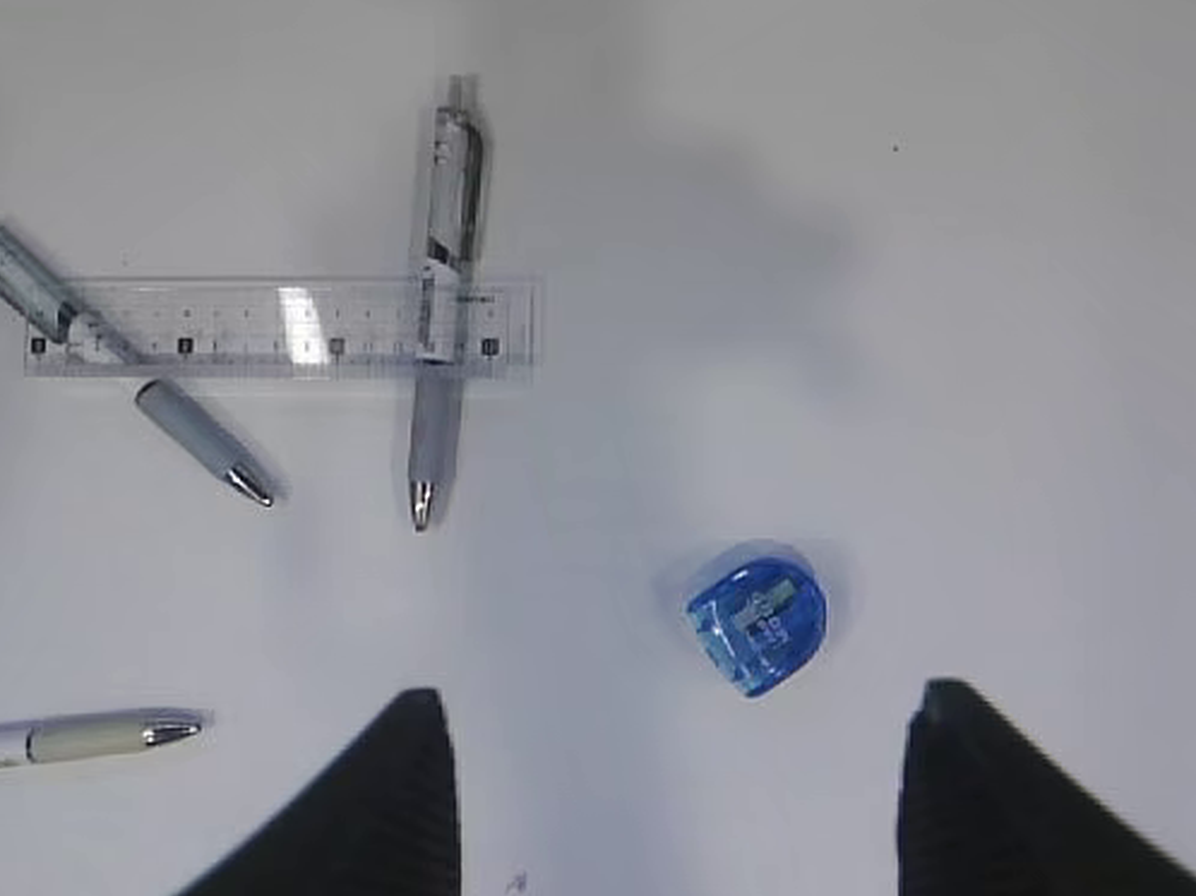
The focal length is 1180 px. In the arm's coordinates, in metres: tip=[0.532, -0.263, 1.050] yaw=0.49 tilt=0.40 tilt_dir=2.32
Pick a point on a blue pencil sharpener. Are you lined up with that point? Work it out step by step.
Blue pencil sharpener: pixel (760, 623)
Going straight down, the gripper lands at: (743, 513)
Gap right in the picture ≈ 0.006 m
Gap up in the picture ≈ -0.031 m
Picture right, in the arm's axes = (cos(yaw), sin(yaw)) = (cos(0.49), sin(0.49)) = (0.882, 0.471)
Picture up, in the arm's axes = (-sin(yaw), cos(yaw)) = (-0.471, 0.882)
Move = gap right × picture right + gap up × picture up = 0.006 × (0.882, 0.471) + (-0.031) × (-0.471, 0.882) = (0.020, -0.025) m
New position = tip + move = (0.532, -0.263) + (0.020, -0.025) = (0.552, -0.288) m
Distance to move = √(0.020² + (-0.025)²) = 0.032 m
Lined up (within 0.02 m)? 0.032 ≥ 0.02, so no
